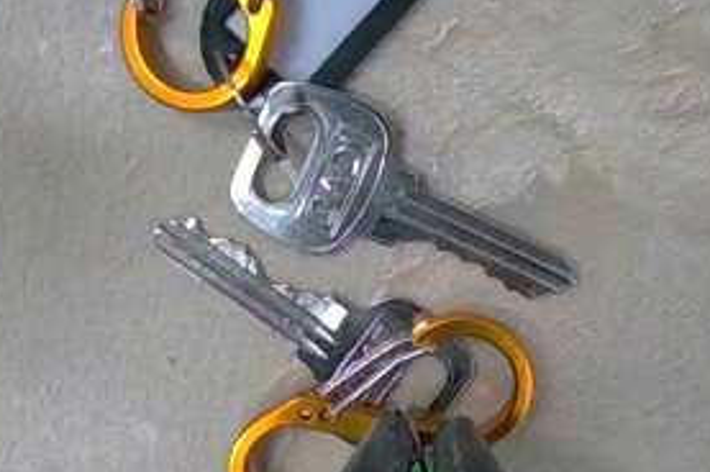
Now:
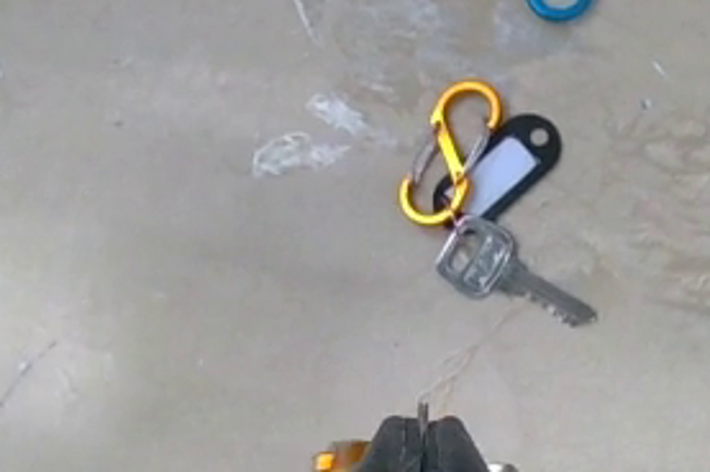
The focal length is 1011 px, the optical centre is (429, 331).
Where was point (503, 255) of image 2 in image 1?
[372, 163]
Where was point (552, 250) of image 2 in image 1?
[477, 136]
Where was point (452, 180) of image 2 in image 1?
[238, 0]
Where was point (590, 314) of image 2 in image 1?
[564, 271]
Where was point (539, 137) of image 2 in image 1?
out of view
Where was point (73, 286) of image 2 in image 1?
out of view
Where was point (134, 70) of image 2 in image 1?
out of view
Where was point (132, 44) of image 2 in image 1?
out of view
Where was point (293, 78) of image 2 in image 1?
out of view
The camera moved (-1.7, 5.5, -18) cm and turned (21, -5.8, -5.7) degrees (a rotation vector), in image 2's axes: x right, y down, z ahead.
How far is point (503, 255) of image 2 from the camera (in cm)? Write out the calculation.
Same point in image 1: (372, 163)
Lens distortion: small
Without the rotation = (372, 163) rotated by (-21, 5.8, 5.7) degrees = (474, 538)
Disparity in y = 538 - 255 = 283 px
Pixels from centre = 538 - 331 = 207 px
Depth = (focal length * move down - pixels from centre * move ahead) / disparity = (1011 * 5.5 - 207 * (-18)) / 283 = (5560.5 - (-3726)) / 283 = 9286.5 / 283 = 32.8 cm
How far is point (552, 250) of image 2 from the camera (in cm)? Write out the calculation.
Same point in image 1: (477, 136)
Lens distortion: small
Without the rotation = (477, 136) rotated by (-21, 5.8, 5.7) degrees = (582, 521)
Disparity in y = 521 - 250 = 271 px
Pixels from centre = 521 - 331 = 190 px
Depth = (focal length * move down - pixels from centre * move ahead) / disparity = (1011 * 5.5 - 190 * (-18)) / 271 = (5560.5 - (-3420)) / 271 = 8980.5 / 271 = 33.1 cm
